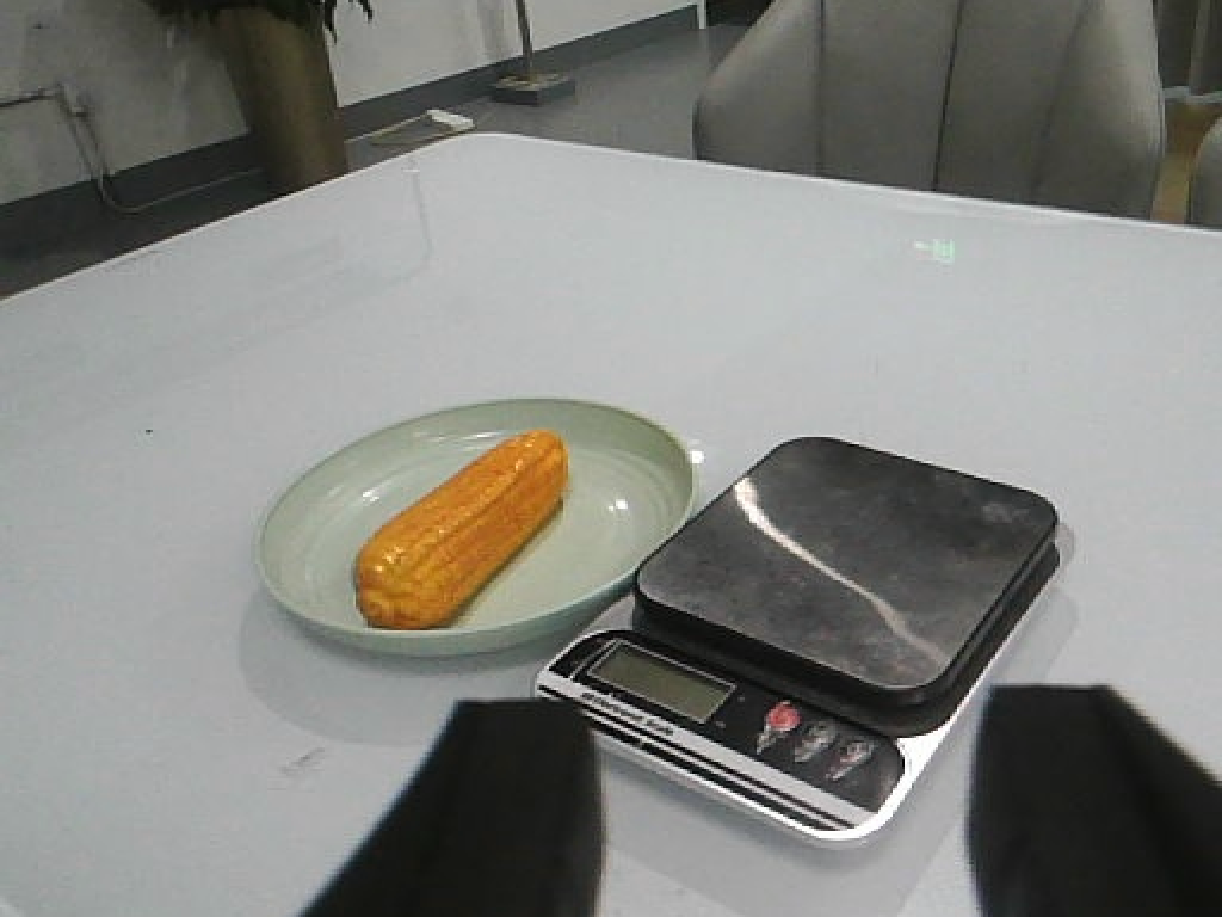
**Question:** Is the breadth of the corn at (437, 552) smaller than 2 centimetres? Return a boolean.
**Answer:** false

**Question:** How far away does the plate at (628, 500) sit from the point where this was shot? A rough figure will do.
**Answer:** Depth: 57 centimetres.

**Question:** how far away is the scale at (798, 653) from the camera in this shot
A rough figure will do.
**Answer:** I'd say 42 centimetres.

